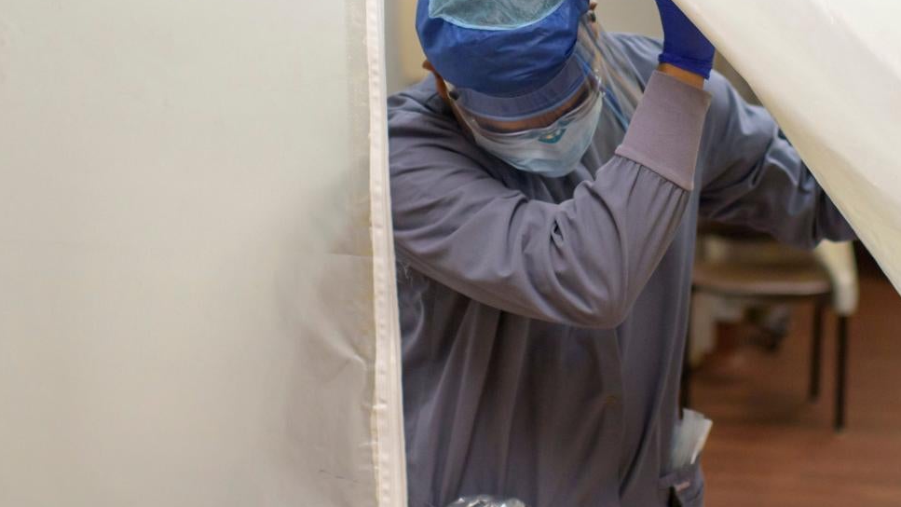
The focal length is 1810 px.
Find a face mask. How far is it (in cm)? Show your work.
Location: (547, 140)
Opposite edges: (491, 151), (598, 126)
Apparent size = √((598 − 491)² + (151 − 126)²) = 110 px
Physical size ≈ 13.9 cm
Distance = focal length × physical size / apparent size = 1810 × 13.9 / 110 = 228.7 cm
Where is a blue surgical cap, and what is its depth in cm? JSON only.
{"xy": [505, 25], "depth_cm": 225.8}
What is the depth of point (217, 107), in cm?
220.1
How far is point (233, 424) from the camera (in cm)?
222.2
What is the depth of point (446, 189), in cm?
221.5
